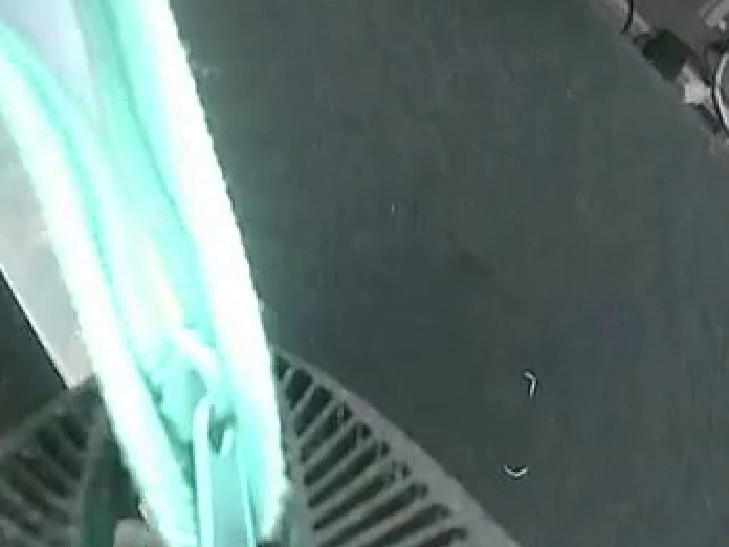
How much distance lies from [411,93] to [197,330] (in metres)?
0.273

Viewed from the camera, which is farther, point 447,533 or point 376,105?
point 376,105

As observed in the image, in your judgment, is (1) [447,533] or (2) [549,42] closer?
(1) [447,533]

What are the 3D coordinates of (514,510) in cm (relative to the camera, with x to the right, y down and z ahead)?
(5.1, 8.1, 33.7)

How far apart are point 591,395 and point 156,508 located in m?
0.275

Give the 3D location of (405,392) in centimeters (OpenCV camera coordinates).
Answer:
(1.4, 4.1, 33.4)

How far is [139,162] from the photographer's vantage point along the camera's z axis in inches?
4.74

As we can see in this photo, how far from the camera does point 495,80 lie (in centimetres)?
40.0

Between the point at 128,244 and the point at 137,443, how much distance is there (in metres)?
0.025

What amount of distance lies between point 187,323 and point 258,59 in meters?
0.248

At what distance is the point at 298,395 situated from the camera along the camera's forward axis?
12.5cm

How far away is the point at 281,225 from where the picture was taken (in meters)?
0.335

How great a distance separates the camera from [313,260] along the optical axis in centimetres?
33.5

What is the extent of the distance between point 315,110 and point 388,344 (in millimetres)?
93

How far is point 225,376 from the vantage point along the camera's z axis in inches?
4.71

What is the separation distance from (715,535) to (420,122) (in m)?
0.189

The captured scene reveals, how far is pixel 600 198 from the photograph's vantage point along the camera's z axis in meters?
0.402

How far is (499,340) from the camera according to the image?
1.175ft

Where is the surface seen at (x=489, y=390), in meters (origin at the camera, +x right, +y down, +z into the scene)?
(0.044, 0.042, 0.349)

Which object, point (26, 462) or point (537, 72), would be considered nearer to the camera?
point (26, 462)

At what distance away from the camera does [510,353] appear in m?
0.359
